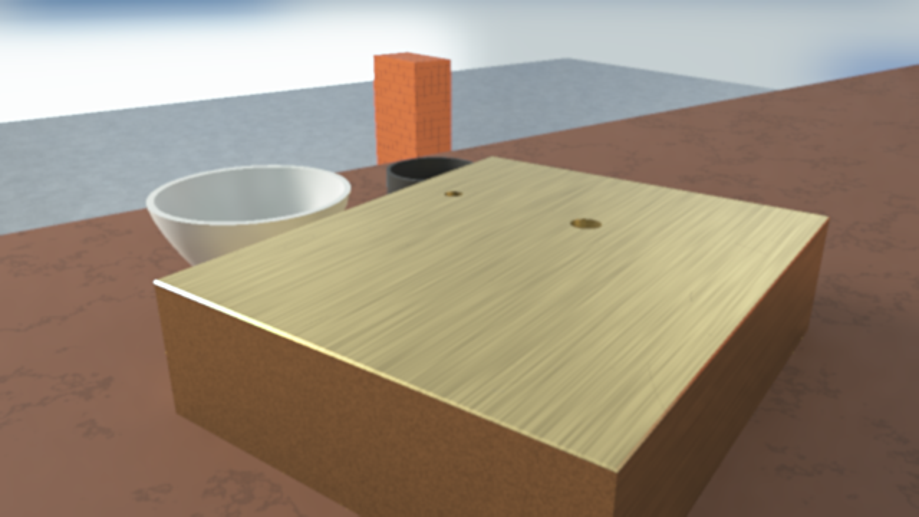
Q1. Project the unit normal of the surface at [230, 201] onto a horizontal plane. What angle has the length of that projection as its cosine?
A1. 27 degrees.

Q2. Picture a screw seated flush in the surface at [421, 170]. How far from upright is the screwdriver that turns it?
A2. 90 degrees.

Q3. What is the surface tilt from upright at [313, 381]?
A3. 0 degrees.

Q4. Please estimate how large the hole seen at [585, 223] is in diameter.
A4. 1.2 cm.

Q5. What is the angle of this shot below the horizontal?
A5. 22 degrees.

